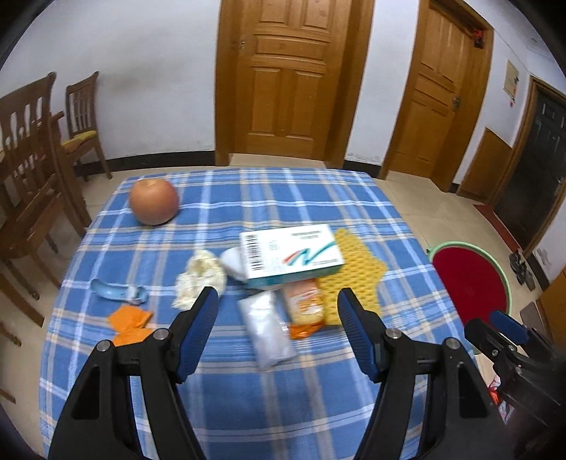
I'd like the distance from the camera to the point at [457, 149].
150.7 cm.

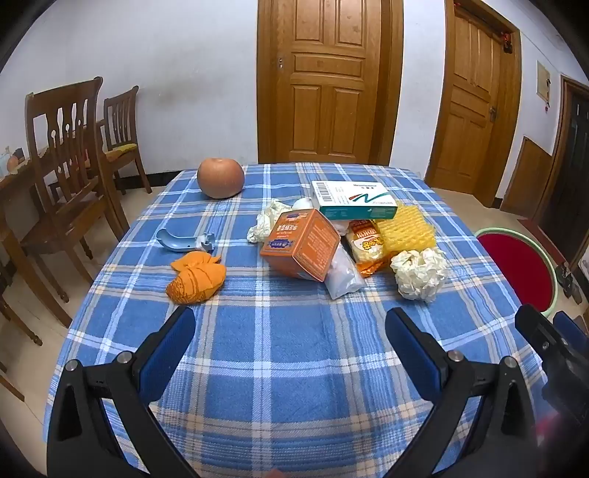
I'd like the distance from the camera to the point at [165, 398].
11.9 cm.

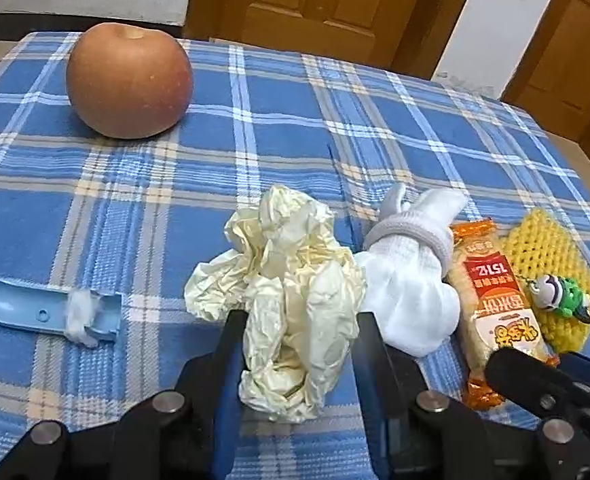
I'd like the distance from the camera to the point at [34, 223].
17.3 cm.

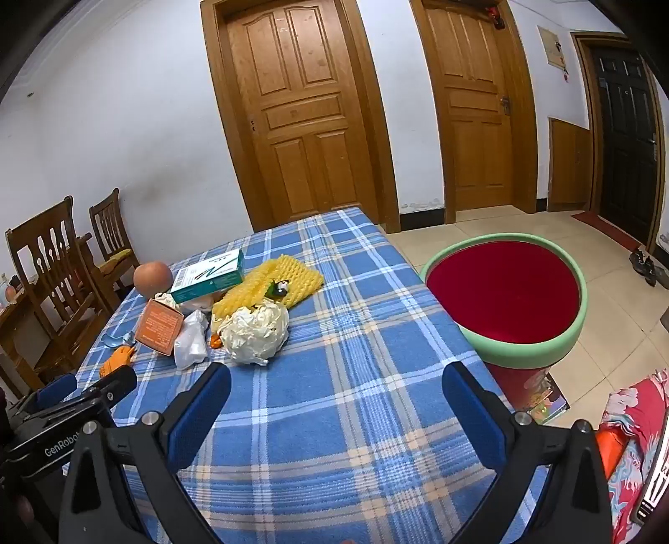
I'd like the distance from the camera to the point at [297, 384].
19.5 cm.

